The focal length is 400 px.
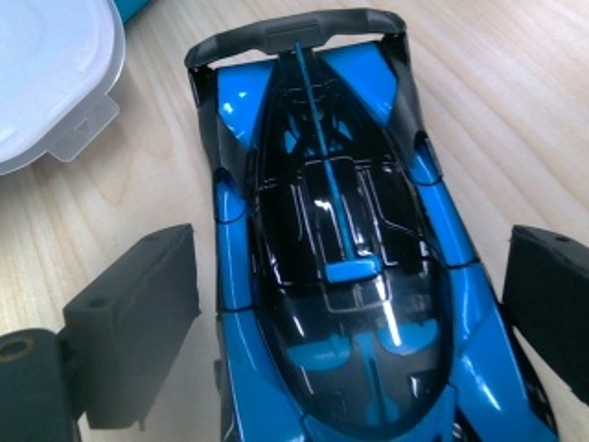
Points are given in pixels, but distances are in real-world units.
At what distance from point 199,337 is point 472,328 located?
0.07 metres

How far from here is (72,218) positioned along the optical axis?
5.44 inches

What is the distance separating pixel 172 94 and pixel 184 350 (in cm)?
10.1

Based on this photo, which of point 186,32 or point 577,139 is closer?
point 577,139

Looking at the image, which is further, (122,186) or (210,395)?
(122,186)

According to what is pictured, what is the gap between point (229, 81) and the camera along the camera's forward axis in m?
0.11

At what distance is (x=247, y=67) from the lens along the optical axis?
0.11 m

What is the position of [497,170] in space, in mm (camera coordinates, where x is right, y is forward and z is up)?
(68, 131, 17)

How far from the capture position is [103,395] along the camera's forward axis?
0.06m

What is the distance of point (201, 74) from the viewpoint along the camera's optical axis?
0.383 ft

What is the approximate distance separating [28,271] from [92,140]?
0.05 metres

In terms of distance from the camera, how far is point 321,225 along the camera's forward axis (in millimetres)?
85

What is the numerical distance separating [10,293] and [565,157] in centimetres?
18.5

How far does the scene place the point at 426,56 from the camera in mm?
160

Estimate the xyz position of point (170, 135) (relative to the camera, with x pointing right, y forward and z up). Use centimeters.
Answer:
(-4.6, 15.2, 3.2)

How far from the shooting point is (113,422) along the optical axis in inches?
2.55

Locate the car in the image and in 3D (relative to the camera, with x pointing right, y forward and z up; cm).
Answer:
(339, 267), at (0.9, 8.1, -0.9)

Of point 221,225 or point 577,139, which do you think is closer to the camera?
point 221,225
